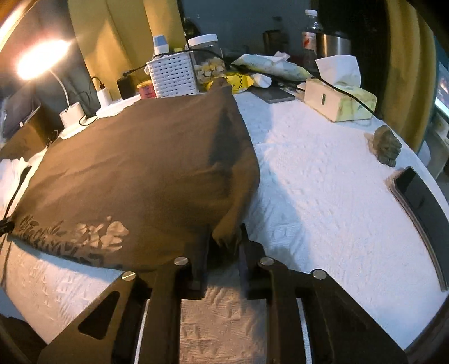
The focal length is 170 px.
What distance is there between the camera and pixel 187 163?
0.176 m

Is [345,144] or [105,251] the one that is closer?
[105,251]

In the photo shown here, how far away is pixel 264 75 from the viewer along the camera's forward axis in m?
0.304

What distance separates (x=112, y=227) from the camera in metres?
0.138

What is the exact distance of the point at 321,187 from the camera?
14.7cm

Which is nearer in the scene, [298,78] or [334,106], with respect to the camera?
[334,106]

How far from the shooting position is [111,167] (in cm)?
20.3

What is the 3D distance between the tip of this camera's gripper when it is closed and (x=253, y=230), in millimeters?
24

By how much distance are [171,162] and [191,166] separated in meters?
0.028

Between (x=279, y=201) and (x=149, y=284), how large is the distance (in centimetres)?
12.0

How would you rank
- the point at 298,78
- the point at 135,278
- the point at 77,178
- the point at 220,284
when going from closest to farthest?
the point at 135,278 < the point at 220,284 < the point at 77,178 < the point at 298,78

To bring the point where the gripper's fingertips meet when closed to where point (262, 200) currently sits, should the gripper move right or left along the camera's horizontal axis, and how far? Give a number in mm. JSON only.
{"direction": "right", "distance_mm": 35}

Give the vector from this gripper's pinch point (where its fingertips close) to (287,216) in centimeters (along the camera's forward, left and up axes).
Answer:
(0.4, -5.3, 0.9)

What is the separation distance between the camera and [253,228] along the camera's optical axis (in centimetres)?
13.1

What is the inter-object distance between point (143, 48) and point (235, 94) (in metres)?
0.321

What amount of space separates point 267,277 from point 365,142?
0.245 metres

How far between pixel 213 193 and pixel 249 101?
0.235 metres

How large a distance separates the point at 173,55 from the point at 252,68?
16.8cm

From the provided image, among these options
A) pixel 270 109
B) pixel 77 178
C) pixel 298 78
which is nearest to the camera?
pixel 77 178

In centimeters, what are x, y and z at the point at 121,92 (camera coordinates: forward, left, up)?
(38.4, 28.3, 25.7)

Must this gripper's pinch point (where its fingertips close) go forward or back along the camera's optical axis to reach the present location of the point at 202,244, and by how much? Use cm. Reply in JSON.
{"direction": "back", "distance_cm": 3.9}

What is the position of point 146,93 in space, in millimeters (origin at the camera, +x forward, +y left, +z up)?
(362, 187, 224)

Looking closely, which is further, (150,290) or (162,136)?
(162,136)

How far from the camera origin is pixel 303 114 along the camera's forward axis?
0.810ft

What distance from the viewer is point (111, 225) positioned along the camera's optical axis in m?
0.140

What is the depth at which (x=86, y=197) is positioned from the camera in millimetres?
171

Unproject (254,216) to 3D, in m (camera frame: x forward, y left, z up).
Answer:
(0.138, -0.027, -0.027)
